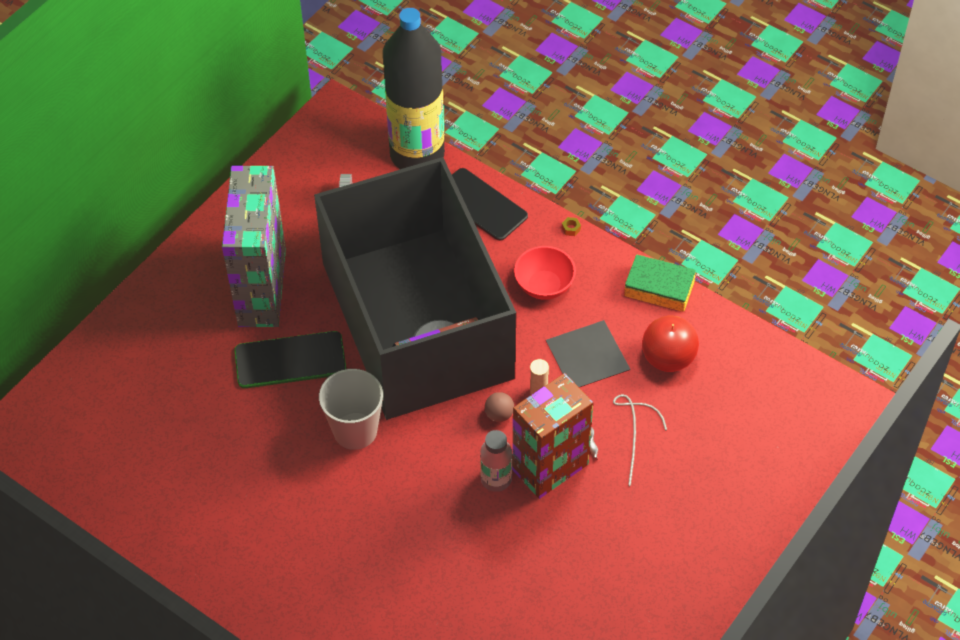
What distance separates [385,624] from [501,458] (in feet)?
0.901

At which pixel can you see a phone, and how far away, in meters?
(489, 205), 2.920 meters

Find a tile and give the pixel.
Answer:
[588,354]

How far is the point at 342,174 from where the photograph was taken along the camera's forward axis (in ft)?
9.571

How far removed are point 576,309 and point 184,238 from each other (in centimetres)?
61.7

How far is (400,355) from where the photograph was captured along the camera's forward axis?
8.486ft

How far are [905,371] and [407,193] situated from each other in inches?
50.60

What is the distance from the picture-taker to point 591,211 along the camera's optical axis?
3861 millimetres

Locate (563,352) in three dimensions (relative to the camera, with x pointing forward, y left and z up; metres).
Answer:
(2.769, -0.123, -0.048)

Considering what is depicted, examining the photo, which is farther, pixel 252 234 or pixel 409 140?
pixel 409 140

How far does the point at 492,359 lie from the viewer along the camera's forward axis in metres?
2.680

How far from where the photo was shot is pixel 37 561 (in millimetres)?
2450

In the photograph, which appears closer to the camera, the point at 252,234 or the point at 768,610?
the point at 768,610

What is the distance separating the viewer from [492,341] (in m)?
2.643

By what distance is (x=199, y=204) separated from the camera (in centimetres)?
305.4

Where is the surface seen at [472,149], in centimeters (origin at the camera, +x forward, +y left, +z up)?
(395.7, 1.6, 36.0)

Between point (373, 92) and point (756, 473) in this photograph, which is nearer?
point (756, 473)

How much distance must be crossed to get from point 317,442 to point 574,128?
58.69 inches

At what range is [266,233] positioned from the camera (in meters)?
2.651
